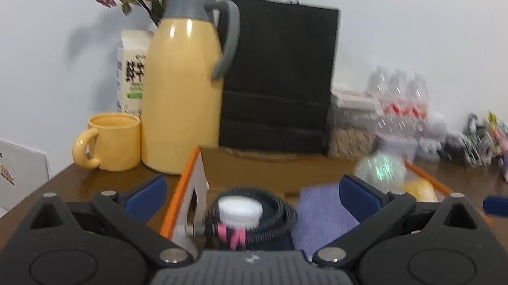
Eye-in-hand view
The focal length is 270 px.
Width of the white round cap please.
4.2 cm
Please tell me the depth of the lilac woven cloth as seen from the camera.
27.3 cm
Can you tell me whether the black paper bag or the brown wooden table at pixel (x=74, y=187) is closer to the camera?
The brown wooden table
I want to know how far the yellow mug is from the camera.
38.7 cm
